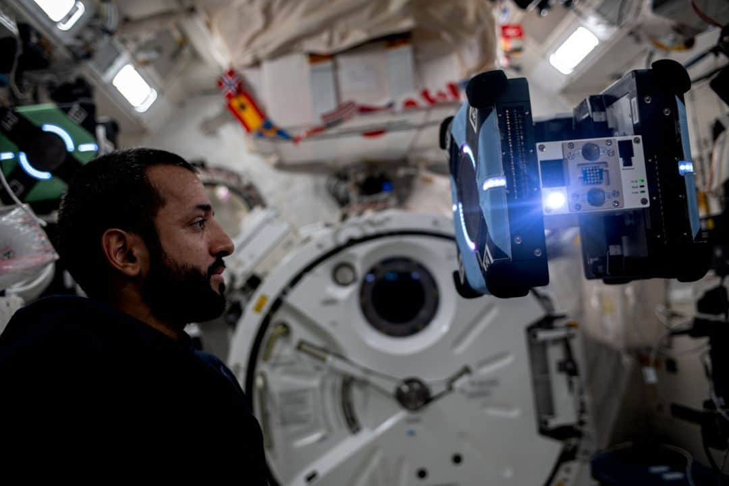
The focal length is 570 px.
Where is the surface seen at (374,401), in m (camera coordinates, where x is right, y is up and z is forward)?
(0.06, -0.86, 3.08)

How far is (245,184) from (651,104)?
3346 millimetres

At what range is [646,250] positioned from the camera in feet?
5.36

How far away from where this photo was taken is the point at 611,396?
416 cm

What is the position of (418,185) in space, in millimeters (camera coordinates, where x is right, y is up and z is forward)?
(442, 464, 4645)

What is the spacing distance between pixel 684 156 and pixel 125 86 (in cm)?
339

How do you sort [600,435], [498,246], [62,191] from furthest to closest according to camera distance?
[600,435] > [62,191] > [498,246]

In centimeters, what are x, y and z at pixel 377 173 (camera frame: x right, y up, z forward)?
(10, 55, 451)

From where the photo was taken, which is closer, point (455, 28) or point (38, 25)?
point (38, 25)

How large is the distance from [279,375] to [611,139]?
6.90 feet

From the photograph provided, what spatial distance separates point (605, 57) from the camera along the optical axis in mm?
3732

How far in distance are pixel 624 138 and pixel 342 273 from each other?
5.86 feet

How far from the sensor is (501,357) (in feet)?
10.1

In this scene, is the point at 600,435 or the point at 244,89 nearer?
the point at 244,89

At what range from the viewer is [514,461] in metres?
3.06

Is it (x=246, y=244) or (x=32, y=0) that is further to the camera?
(x=246, y=244)

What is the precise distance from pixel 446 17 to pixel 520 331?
1827mm

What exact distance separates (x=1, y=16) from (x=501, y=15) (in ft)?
10.3

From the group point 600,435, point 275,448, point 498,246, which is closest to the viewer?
point 498,246

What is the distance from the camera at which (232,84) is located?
3453mm

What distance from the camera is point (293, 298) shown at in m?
3.07

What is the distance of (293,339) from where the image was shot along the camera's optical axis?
3.08 m

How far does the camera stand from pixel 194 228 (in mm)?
1680
